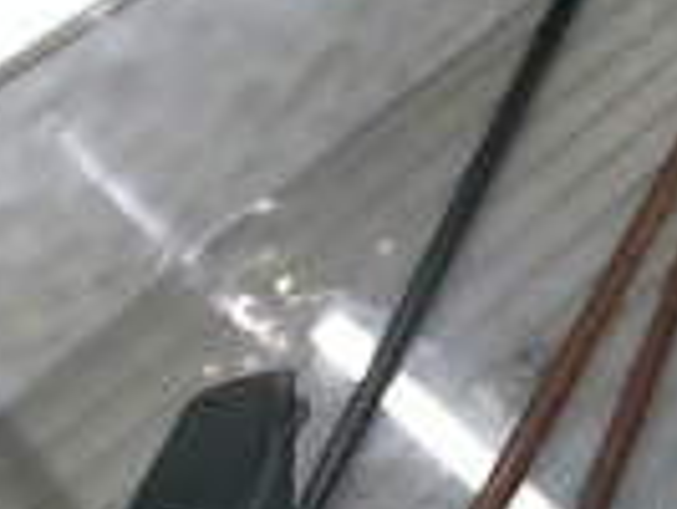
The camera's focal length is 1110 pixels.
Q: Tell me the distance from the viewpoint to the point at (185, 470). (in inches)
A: Approx. 3 inches
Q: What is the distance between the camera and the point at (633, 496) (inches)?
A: Approx. 8 inches
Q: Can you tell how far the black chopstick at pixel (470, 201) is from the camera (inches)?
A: Approx. 10 inches
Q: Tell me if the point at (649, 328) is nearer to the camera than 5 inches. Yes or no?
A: No
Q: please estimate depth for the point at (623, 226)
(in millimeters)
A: Approx. 251 millimeters
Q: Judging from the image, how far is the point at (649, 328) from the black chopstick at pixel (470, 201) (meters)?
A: Approx. 0.05 meters
